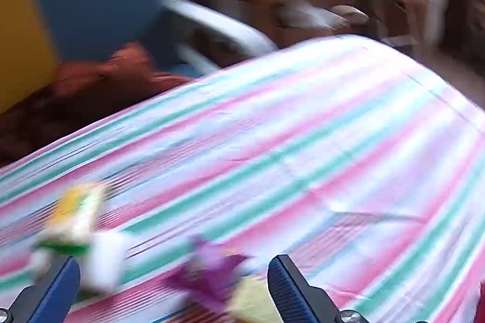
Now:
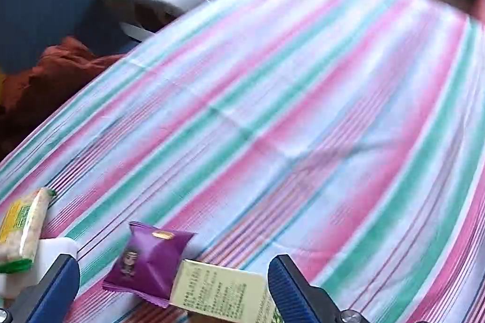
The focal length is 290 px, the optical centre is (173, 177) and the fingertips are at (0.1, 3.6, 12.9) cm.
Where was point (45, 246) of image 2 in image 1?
[99, 235]
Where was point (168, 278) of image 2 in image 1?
[222, 288]
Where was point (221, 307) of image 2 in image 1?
[267, 319]
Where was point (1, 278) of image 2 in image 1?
[44, 254]
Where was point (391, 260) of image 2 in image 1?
[396, 308]
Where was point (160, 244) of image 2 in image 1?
[222, 257]
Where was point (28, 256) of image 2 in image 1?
[86, 241]
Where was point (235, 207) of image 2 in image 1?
[284, 242]
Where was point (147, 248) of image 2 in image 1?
[209, 258]
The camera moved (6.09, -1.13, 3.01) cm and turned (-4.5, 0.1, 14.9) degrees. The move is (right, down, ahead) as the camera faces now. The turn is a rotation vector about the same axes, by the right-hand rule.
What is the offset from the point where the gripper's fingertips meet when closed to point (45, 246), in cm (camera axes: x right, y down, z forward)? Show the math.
Same point in image 1: (99, 235)
Lens distortion: too large to triangulate
Estimated depth: about 23.7 cm
Right of the camera: about -11.5 cm
Down from the camera: about 6.2 cm
From the fingertips = (right, down, depth) - fingertips = (-11.5, 6.2, 23.7) - (0.1, 3.6, 12.9) = (-11.6, 2.6, 10.8) cm
If I closed now, would that point be between the fingertips? no
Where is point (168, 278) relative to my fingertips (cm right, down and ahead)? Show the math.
Same point in image 1: (222, 288)
Lens distortion: too large to triangulate
Estimated depth: about 17.6 cm
Right of the camera: about -0.3 cm
Down from the camera: about 6.4 cm
From the fingertips = (right, down, depth) - fingertips = (-0.3, 6.4, 17.6) - (0.1, 3.6, 12.9) = (-0.4, 2.8, 4.7) cm
If I closed now, would that point be between the fingertips? no
